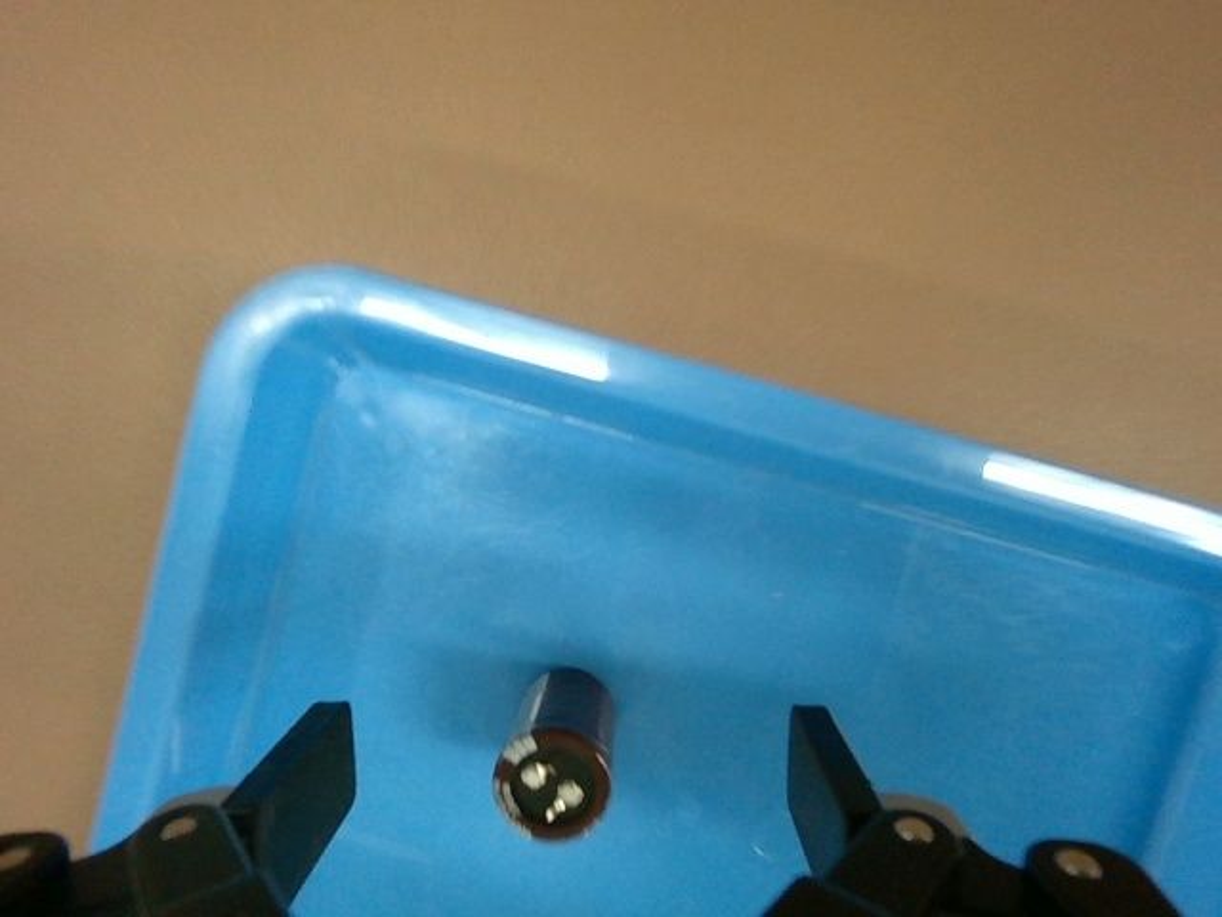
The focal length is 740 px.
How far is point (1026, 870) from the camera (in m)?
0.097
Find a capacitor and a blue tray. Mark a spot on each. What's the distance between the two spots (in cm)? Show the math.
Capacitor: at (554, 765), depth: about 17.9 cm
Blue tray: at (443, 497), depth: about 22.5 cm
Offset in the image plane: about 7.3 cm
Depth offset = 22.5 - 17.9 = 4.6 cm
Straight-line distance = sqrt(offset in the image plane^2 + depth offset^2) = sqrt(7.3^2 + 4.6^2) = 8.6 cm
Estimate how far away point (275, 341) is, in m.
0.196
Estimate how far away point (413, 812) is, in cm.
23.2
